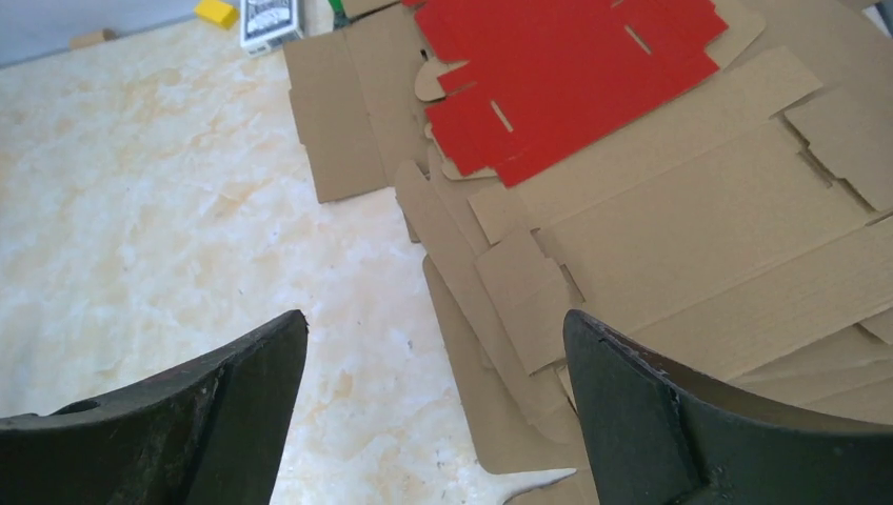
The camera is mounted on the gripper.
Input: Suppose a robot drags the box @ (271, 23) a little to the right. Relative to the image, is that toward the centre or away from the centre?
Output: Toward the centre.
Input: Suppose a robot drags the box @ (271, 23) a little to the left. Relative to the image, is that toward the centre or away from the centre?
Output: Away from the centre.
